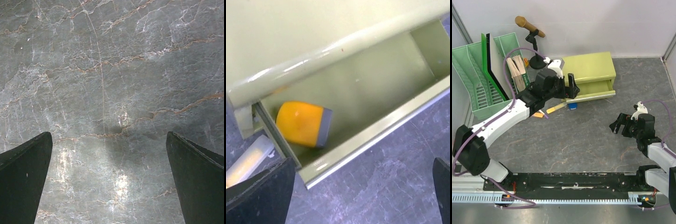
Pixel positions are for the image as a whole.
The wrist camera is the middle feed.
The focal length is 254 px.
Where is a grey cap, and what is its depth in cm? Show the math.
Position in the image: (323, 128)
Opposite edges: (320, 147), (328, 109)
Size in pixels = sqrt((328 - 320)^2 + (147 - 109)^2) = 39 px
Physical size: about 4.0 cm
Distance from the camera = focal length * physical size / size in pixels = 254 * 4.0 / 39 = 26.1 cm
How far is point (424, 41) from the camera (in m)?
0.34
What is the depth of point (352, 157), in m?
0.23
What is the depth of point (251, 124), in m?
0.27
